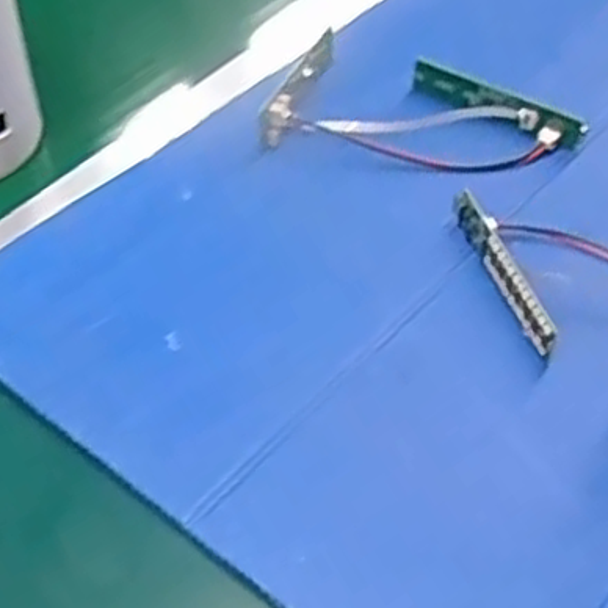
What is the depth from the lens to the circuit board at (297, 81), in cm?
45.6
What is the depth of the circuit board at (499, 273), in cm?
39.1
